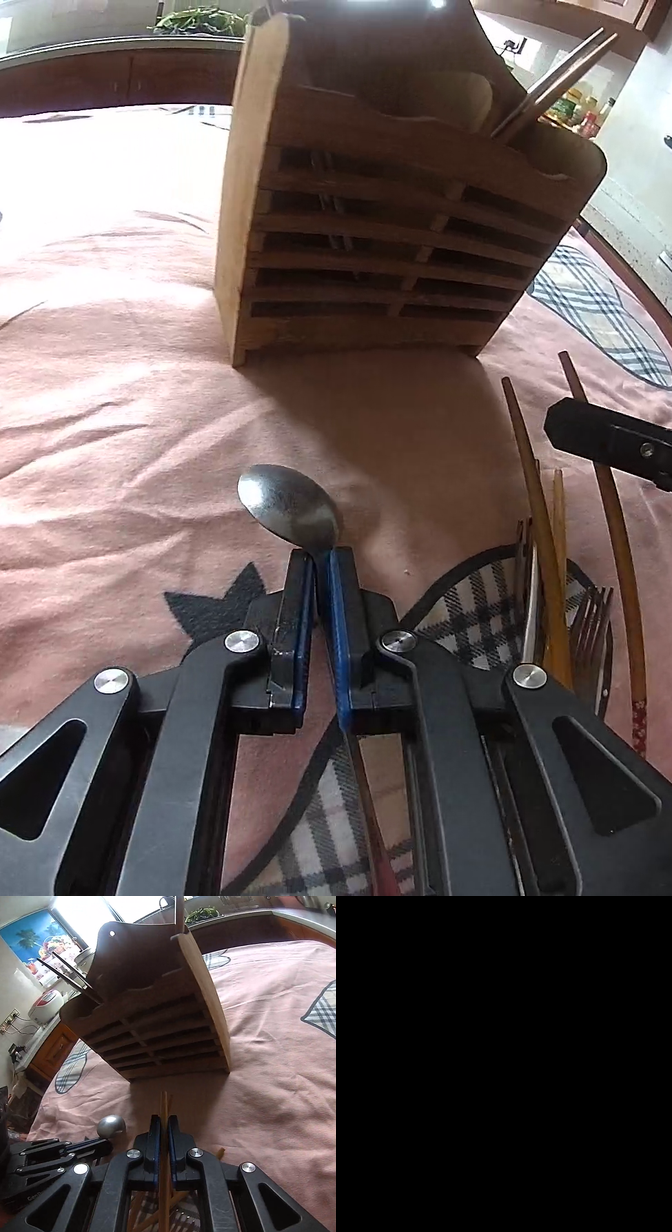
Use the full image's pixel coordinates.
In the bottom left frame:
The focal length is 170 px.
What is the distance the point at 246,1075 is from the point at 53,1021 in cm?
119.0

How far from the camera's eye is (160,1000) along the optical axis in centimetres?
12.3

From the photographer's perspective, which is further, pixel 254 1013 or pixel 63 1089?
pixel 63 1089

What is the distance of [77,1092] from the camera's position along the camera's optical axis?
28.6cm

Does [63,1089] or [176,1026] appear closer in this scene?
[176,1026]

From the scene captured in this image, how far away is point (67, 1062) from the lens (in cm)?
41.2

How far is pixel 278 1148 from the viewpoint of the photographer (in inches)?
4.01

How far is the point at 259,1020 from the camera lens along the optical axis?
195 millimetres

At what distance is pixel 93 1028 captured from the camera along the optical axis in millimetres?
162

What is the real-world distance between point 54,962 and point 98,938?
214.3cm

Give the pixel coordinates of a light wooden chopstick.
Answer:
(164, 1107)

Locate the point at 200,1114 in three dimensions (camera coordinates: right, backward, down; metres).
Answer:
(0.032, -0.157, 0.048)

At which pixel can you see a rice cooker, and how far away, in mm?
(45, 1006), 987 mm

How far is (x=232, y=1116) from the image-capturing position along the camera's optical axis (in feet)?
0.460

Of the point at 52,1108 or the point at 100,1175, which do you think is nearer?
the point at 100,1175

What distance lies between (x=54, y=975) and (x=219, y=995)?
189.6cm

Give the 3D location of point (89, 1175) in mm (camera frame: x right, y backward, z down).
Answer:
(-35, -58, 49)

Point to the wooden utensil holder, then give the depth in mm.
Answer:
(158, 1024), 144 mm

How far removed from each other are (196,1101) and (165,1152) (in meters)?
0.079

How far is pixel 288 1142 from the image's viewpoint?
3.92 inches
